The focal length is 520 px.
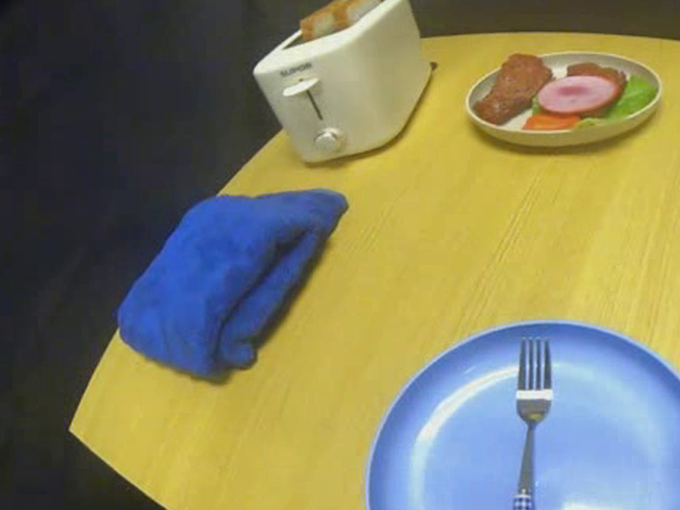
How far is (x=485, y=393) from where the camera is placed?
293 millimetres

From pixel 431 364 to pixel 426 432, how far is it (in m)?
0.047

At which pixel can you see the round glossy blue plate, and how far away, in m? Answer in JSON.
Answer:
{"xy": [629, 444], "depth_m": 0.230}

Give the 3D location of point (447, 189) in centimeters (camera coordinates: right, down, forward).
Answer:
(9.3, -6.8, 47.4)

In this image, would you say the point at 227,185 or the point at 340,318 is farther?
the point at 227,185

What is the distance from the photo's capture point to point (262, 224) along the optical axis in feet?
1.446

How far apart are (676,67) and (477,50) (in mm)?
291

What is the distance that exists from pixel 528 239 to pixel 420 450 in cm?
20.2

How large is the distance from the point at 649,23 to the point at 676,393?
0.595 m

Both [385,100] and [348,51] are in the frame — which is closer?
[348,51]

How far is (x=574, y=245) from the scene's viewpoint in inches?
14.14

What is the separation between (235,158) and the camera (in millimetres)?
851

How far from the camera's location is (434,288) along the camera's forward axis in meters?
0.389

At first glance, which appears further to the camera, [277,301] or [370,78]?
[370,78]

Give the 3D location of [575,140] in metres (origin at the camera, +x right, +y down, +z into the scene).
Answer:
(0.195, -0.125, 0.429)

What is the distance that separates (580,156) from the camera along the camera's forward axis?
43.3 centimetres

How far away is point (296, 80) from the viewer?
1.634 feet

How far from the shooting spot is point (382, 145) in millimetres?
569
